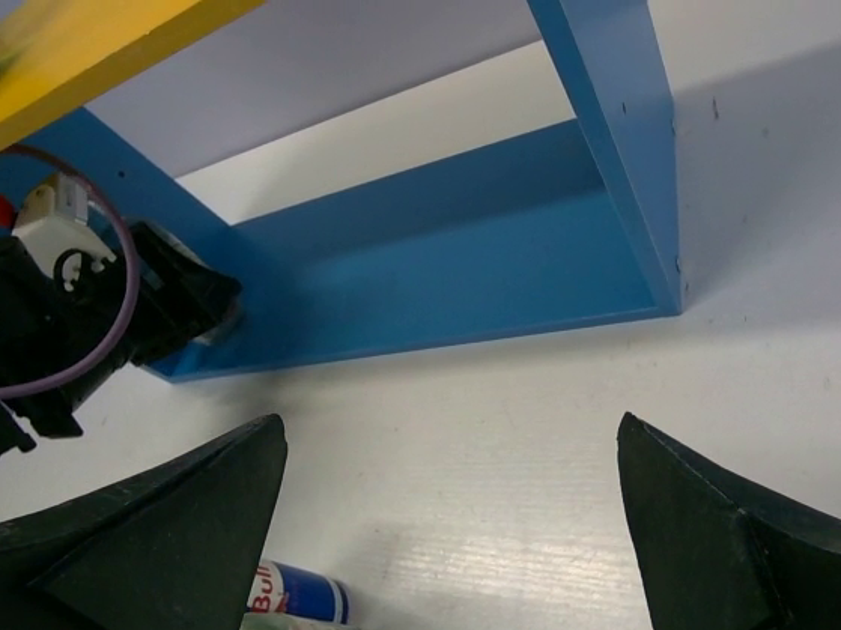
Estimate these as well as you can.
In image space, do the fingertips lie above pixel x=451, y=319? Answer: No.
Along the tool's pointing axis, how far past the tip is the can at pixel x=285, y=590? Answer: 3.4cm.
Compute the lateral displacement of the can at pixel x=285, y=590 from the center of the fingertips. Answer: Left by 10.2cm.
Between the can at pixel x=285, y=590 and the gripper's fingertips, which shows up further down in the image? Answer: The can at pixel x=285, y=590.
